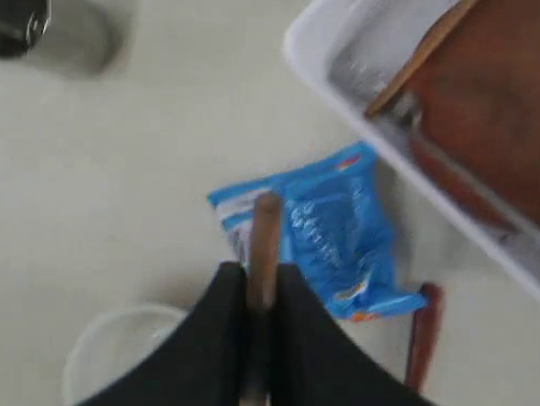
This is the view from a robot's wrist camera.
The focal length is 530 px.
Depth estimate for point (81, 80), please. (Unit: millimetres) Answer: 406 millimetres
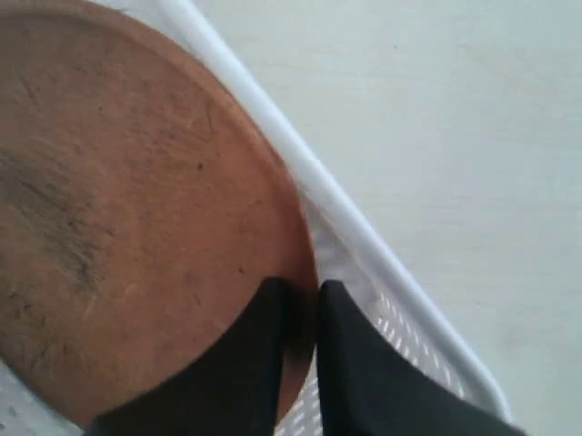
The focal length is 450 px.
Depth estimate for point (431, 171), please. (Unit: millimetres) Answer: 169 millimetres
